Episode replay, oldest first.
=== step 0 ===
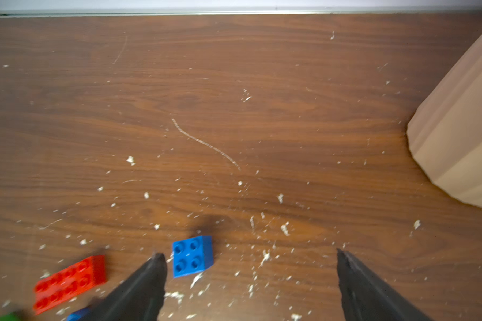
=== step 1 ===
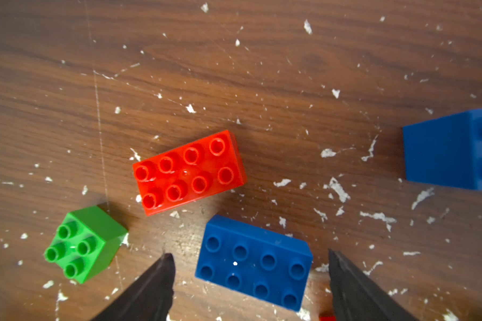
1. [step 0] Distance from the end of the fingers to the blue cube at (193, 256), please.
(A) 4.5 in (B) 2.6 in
A
